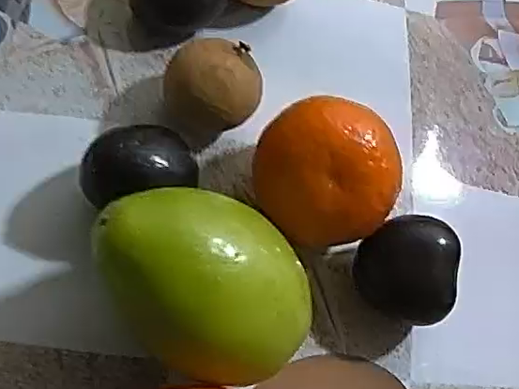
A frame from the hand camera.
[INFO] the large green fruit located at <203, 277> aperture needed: 3.5 centimetres
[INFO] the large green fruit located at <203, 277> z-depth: 10.6 centimetres
